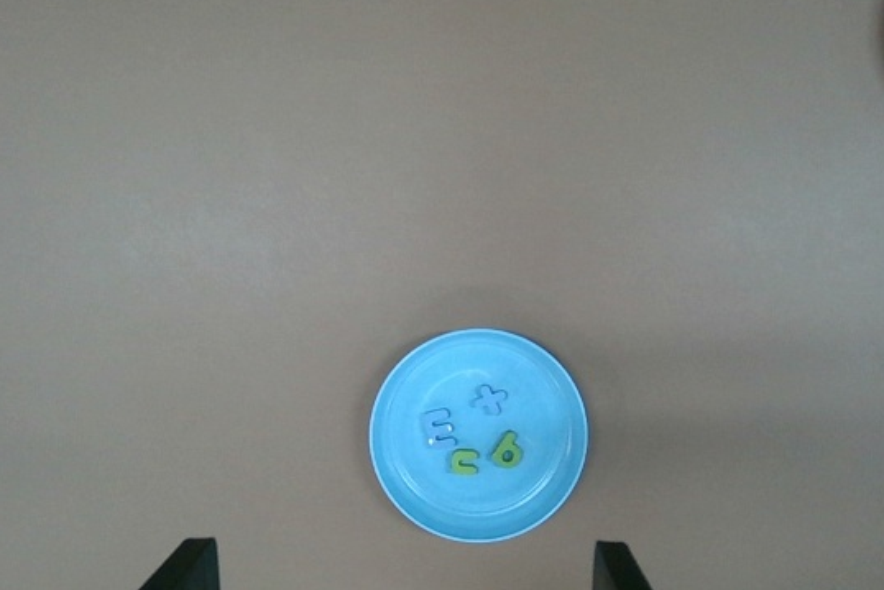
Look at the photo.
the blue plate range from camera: 60.1 cm
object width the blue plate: 19.9 cm
